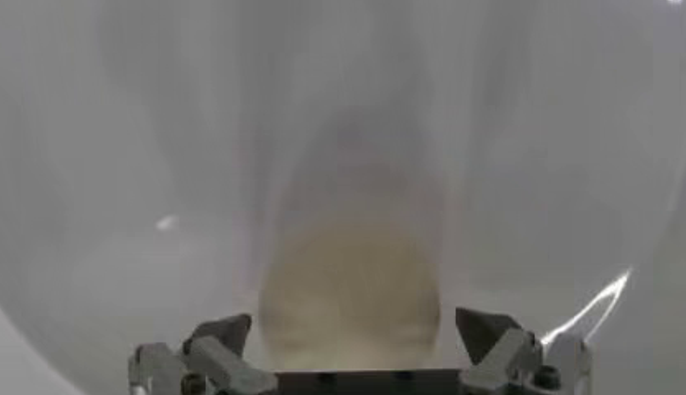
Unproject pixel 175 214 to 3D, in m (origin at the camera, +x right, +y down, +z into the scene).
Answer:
(-0.073, 0.007, 0.234)

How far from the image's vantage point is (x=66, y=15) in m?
0.213

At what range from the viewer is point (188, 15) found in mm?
224

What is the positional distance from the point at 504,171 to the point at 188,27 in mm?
155

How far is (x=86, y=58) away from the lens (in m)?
0.218

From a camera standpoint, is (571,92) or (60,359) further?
(571,92)

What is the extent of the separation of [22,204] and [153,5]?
0.315ft

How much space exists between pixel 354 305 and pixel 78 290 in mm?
118

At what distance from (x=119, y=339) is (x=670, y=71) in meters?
0.276

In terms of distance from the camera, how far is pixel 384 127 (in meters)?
0.245

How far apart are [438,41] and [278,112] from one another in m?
0.078

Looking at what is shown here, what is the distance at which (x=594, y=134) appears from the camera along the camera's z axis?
0.846 ft

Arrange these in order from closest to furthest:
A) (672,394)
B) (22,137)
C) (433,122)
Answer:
(22,137) → (433,122) → (672,394)

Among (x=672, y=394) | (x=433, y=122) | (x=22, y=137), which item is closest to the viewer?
(x=22, y=137)

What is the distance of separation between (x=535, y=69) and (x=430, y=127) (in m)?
0.056

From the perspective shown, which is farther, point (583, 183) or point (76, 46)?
point (583, 183)

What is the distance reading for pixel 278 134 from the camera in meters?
0.238

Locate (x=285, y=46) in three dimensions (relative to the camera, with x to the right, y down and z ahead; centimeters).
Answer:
(-2.5, -6.4, 23.3)

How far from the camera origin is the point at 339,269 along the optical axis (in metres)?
0.239

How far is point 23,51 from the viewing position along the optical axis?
0.689 feet

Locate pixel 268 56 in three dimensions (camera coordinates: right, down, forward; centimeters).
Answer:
(-3.2, -6.0, 23.2)

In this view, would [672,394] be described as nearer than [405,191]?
No

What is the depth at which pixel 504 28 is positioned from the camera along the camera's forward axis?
9.71 inches
